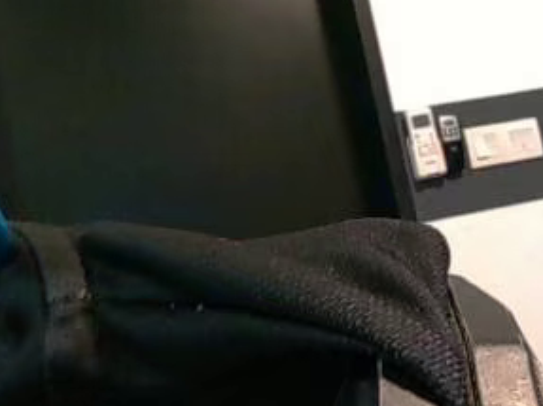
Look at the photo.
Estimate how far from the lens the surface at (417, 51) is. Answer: 140.9 centimeters
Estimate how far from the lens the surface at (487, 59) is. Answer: 140.8 centimeters
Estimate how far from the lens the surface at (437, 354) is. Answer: 8.0 centimeters
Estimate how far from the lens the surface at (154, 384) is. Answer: 10.0 centimeters
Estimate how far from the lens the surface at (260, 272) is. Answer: 9.3 centimeters
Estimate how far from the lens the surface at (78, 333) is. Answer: 10.8 centimeters
